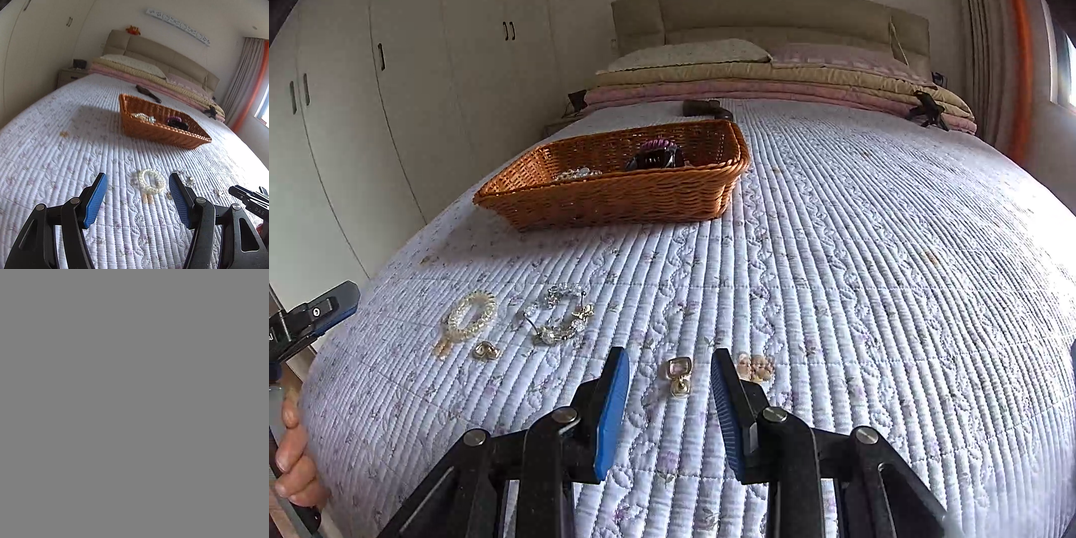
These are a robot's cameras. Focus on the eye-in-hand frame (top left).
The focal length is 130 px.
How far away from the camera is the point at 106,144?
0.263 metres

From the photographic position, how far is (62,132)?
0.243m

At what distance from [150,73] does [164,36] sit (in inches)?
38.95

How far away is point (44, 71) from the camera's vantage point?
3.388ft

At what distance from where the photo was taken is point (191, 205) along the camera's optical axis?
6.7 cm

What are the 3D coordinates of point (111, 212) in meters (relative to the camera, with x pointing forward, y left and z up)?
(0.145, 0.032, -0.102)

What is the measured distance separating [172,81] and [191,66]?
77.6cm

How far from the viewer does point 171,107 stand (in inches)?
32.72

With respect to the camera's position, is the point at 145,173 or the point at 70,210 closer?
the point at 70,210

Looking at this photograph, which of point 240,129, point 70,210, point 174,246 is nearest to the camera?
point 70,210

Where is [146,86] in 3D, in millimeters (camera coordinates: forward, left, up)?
(1176, -114, 469)

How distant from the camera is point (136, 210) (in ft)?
0.521

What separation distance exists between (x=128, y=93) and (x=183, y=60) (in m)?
1.451

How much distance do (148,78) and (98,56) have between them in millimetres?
1024

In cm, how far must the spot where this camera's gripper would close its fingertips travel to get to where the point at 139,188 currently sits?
8.0

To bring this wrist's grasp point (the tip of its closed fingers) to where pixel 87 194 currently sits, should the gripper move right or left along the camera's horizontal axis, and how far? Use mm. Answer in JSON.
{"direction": "left", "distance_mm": 38}

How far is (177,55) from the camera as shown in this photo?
154.5cm

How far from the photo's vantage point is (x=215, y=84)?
1.769 metres

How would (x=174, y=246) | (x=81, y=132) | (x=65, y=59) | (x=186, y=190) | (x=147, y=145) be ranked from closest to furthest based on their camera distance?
(x=186, y=190), (x=174, y=246), (x=81, y=132), (x=147, y=145), (x=65, y=59)

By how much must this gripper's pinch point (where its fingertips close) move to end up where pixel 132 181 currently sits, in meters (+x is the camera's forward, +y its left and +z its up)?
(0.076, 0.009, -0.035)

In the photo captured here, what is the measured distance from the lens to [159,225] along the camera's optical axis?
14.5 cm

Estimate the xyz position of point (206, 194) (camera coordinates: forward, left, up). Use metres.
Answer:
(0.228, -0.159, -0.132)

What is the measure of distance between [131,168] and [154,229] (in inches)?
4.62

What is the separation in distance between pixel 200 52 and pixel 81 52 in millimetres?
1890

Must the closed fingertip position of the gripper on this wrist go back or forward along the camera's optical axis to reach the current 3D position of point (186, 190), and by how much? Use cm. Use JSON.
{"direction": "back", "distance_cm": 4.6}

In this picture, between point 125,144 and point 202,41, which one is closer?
point 125,144
